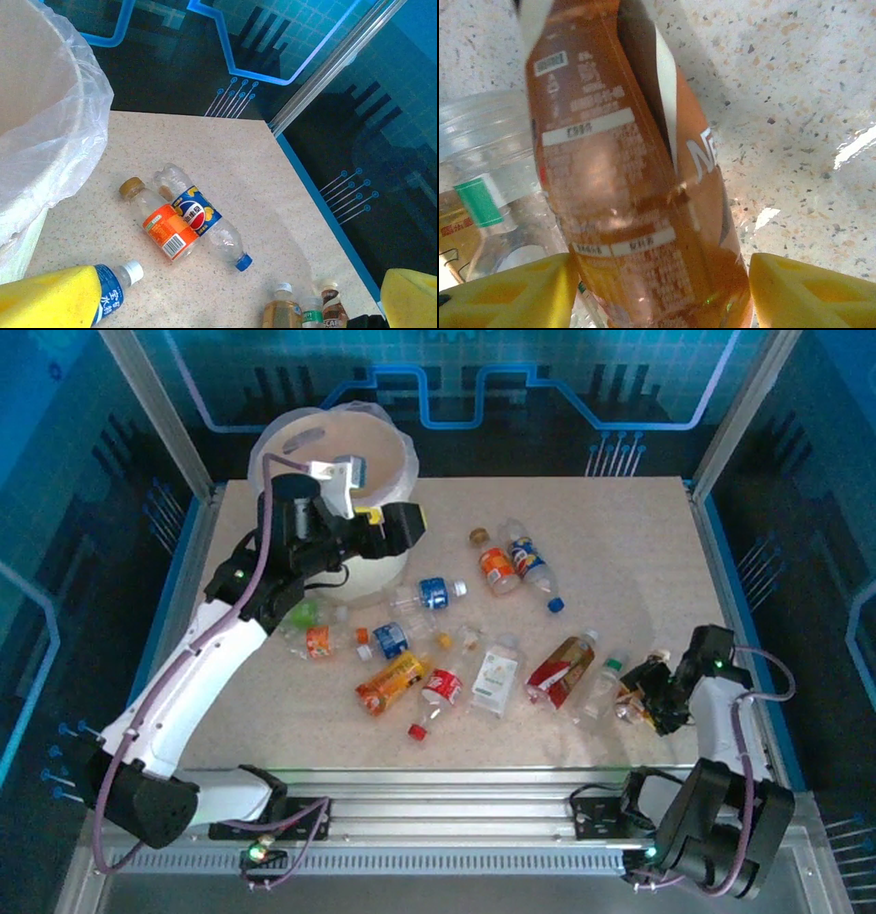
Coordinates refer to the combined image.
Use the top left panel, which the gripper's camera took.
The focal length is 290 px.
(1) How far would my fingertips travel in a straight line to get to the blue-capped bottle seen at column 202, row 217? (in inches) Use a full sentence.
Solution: The blue-capped bottle seen at column 202, row 217 is located 16.0 in from the end effector's fingertips.
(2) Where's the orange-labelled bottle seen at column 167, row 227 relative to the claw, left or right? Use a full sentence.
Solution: To bring the tool in line with the orange-labelled bottle seen at column 167, row 227, nudge it left.
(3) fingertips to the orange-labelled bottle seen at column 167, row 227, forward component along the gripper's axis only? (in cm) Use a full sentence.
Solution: The axial distance from the jaws to the orange-labelled bottle seen at column 167, row 227 is 29.0 cm.
